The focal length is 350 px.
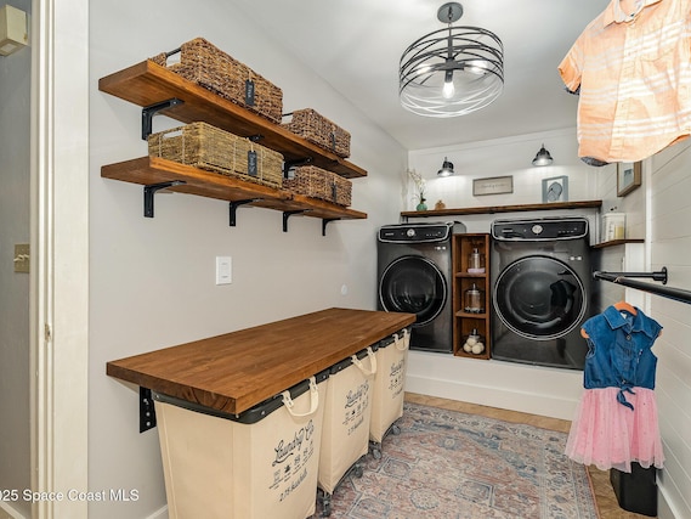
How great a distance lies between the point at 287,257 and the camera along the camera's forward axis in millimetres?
2192

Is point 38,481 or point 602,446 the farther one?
point 602,446

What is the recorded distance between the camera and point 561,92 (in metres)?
2.58

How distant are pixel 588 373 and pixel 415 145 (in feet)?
9.68

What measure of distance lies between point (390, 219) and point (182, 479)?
2.84 metres

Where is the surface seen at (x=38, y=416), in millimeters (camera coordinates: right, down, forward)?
(-981, 501, 1179)

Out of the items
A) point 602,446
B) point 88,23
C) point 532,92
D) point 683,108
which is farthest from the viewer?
point 532,92

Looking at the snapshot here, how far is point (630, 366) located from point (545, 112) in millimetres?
2303

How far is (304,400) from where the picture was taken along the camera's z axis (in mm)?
1311

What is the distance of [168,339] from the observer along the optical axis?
150 centimetres

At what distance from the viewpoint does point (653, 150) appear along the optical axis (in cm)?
110

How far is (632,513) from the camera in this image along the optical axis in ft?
5.21

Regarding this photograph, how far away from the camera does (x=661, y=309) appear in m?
1.65

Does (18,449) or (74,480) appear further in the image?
(18,449)

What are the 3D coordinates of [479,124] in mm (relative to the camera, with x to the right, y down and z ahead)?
(1249, -1257, 3230)

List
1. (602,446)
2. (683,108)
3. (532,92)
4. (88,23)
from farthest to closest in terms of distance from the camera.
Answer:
(532,92), (602,446), (88,23), (683,108)

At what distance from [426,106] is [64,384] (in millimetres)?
2780

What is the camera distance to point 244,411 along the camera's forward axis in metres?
1.07

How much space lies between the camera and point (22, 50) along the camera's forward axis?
134 centimetres

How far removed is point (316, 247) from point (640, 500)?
217 cm

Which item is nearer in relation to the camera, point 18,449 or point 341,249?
point 18,449

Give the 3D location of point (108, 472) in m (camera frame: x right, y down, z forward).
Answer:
(-0.85, 0.77, 1.32)

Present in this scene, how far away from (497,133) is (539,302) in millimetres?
1747
